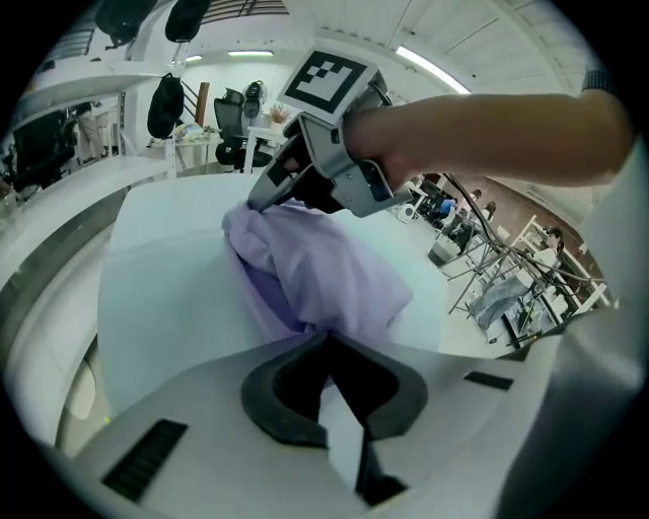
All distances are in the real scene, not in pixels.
A straight line from pixel (429, 208) to pixel (237, 145) would be 515.2 cm long.
A straight line from pixel (249, 128) to pixel (362, 175) would be 149.8 cm long.
A straight line from pixel (228, 293) to pixel (277, 161) would be 14.2 cm long.
From where the picture was taken, pixel (362, 175) is about 11.8 cm away.
